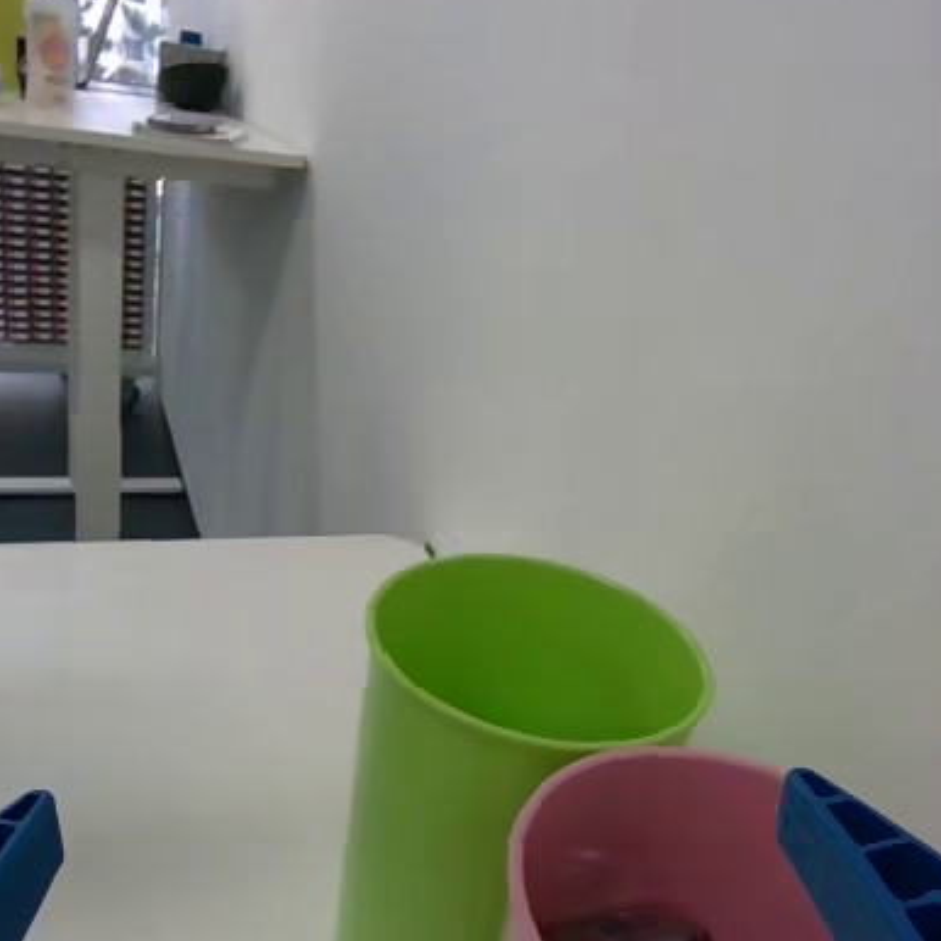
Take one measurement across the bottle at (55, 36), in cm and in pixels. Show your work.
Physical size ~ 7.5 cm
Endpoints: (28, 36), (76, 36)
Size in the image = 76 - 28 = 48 px
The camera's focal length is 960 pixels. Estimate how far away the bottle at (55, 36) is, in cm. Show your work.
Depth = focal length * physical size / size in the image = 960 * 7.5 / 48 = 150.0 cm
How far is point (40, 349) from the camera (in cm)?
340.5
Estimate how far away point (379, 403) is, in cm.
118.5
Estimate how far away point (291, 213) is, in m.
1.57
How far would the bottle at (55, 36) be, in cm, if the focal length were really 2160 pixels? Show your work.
Depth = focal length * physical size / size in the image = 2160 * 7.5 / 48 = 337.5 cm
